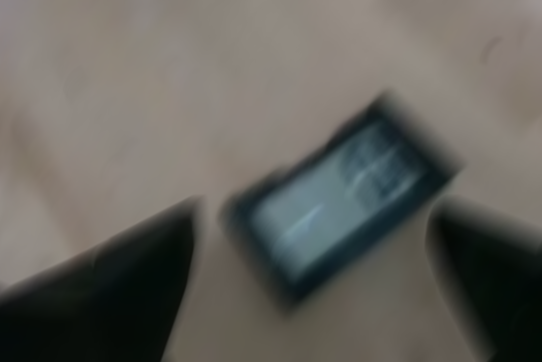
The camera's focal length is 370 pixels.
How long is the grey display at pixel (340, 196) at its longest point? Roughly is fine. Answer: 6 cm
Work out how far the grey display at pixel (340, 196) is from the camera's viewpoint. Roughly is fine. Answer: 11 cm
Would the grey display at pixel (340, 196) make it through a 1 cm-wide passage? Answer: no
